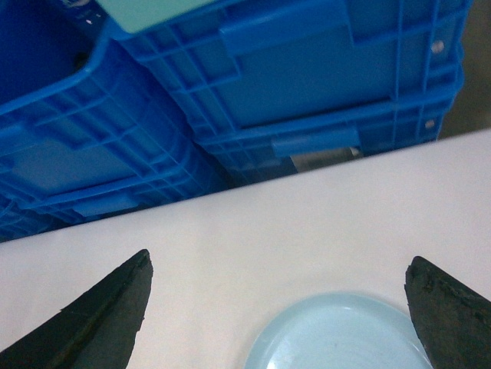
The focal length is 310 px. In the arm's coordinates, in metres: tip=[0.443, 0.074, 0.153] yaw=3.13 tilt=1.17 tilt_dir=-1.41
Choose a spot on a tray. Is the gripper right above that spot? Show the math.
Tray: at (337, 338)
Going straight down, the gripper lands at: (350, 355)
Error right in the picture ≈ -0.010 m
Error up in the picture ≈ 0.014 m
Picture right, in the arm's axes = (cos(yaw), sin(yaw)) = (cos(3.13), sin(3.13)) = (-1.000, 0.012)
Picture up, in the arm's axes = (-sin(yaw), cos(yaw)) = (-0.012, -1.000)
Move = error right × picture right + error up × picture up = -0.010 × (-1.000, 0.012) + 0.014 × (-0.012, -1.000) = (0.010, -0.014) m
Goal = tip + move = (0.443, 0.074) + (0.010, -0.014) = (0.453, 0.060) m
Distance to move = √(0.010² + (-0.014)²) = 0.017 m
Lined up (within 0.02 m)? 0.017 < 0.02, so yes
